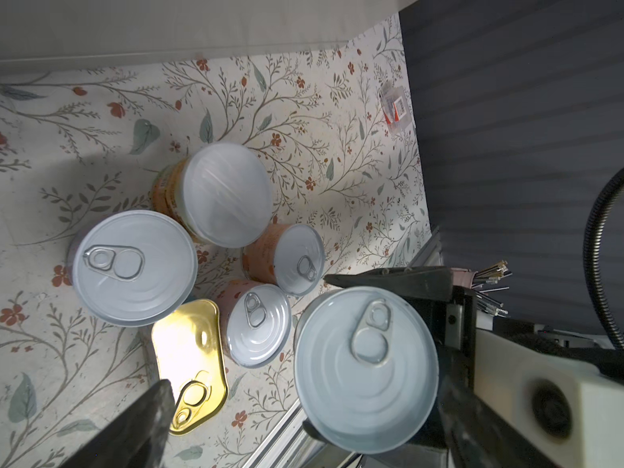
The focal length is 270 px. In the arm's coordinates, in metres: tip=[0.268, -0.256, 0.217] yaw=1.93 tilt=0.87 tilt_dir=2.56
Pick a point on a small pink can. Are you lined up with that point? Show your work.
Small pink can: at (258, 323)
Going straight down, the gripper lands at: (165, 314)
Offset right in the image ≈ 0.083 m
Offset up in the image ≈ -0.024 m
Image right, in the arm's axes = (cos(yaw), sin(yaw)) = (cos(1.93), sin(1.93)) = (-0.352, 0.936)
Image up, in the arm's axes = (-sin(yaw), cos(yaw)) = (-0.936, -0.352)
Move = offset right × image right + offset up × image up = 0.083 × (-0.352, 0.936) + (-0.024) × (-0.936, -0.352) = (-0.007, 0.086) m
New position = tip + move = (0.268, -0.256) + (-0.007, 0.086) = (0.261, -0.170) m
Length of the move = √((-0.007)² + 0.086²) = 0.086 m
Lined up (within 0.02 m)? 0.086 ≥ 0.02, so no
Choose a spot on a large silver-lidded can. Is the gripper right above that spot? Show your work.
Large silver-lidded can: at (134, 268)
Going straight down, the gripper lands at: (165, 314)
Offset right in the image ≈ -0.020 m
Offset up in the image ≈ 0.034 m
Image right, in the arm's axes = (cos(yaw), sin(yaw)) = (cos(1.93), sin(1.93)) = (-0.352, 0.936)
Image up, in the arm's axes = (-sin(yaw), cos(yaw)) = (-0.936, -0.352)
Move = offset right × image right + offset up × image up = -0.020 × (-0.352, 0.936) + 0.034 × (-0.936, -0.352) = (-0.025, -0.031) m
New position = tip + move = (0.268, -0.256) + (-0.025, -0.031) = (0.243, -0.287) m
Length of the move = √((-0.025)² + (-0.031)²) = 0.040 m
Lined up (within 0.02 m)? 0.040 ≥ 0.02, so no
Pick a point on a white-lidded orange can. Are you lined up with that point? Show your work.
White-lidded orange can: at (226, 194)
Going straight down, the gripper lands at: (165, 314)
Offset right in the image ≈ 0.032 m
Offset up in the image ≈ 0.083 m
Image right, in the arm's axes = (cos(yaw), sin(yaw)) = (cos(1.93), sin(1.93)) = (-0.352, 0.936)
Image up, in the arm's axes = (-sin(yaw), cos(yaw)) = (-0.936, -0.352)
Move = offset right × image right + offset up × image up = 0.032 × (-0.352, 0.936) + 0.083 × (-0.936, -0.352) = (-0.089, 0.001) m
New position = tip + move = (0.268, -0.256) + (-0.089, 0.001) = (0.179, -0.255) m
Length of the move = √((-0.089)² + 0.001²) = 0.089 m
Lined up (within 0.02 m)? 0.089 ≥ 0.02, so no
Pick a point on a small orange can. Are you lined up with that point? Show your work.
Small orange can: at (296, 258)
Going straight down, the gripper lands at: (165, 314)
Offset right in the image ≈ 0.129 m
Offset up in the image ≈ 0.034 m
Image right, in the arm's axes = (cos(yaw), sin(yaw)) = (cos(1.93), sin(1.93)) = (-0.352, 0.936)
Image up, in the arm's axes = (-sin(yaw), cos(yaw)) = (-0.936, -0.352)
Move = offset right × image right + offset up × image up = 0.129 × (-0.352, 0.936) + 0.034 × (-0.936, -0.352) = (-0.077, 0.109) m
New position = tip + move = (0.268, -0.256) + (-0.077, 0.109) = (0.191, -0.147) m
Length of the move = √((-0.077)² + 0.109²) = 0.133 m
Lined up (within 0.02 m)? 0.133 ≥ 0.02, so no
